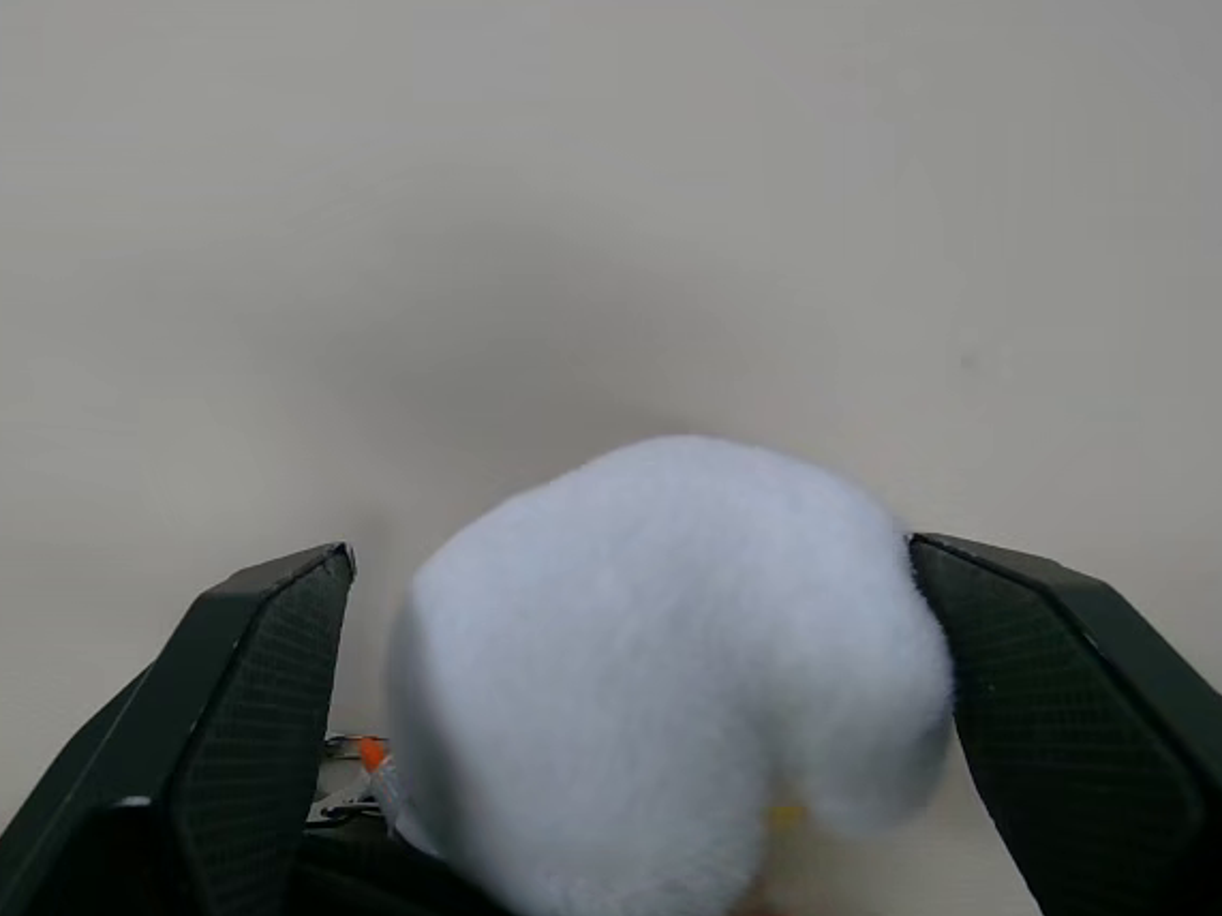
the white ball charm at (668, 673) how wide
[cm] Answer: ~6.4 cm.
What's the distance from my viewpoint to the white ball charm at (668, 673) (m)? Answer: ~0.087 m.
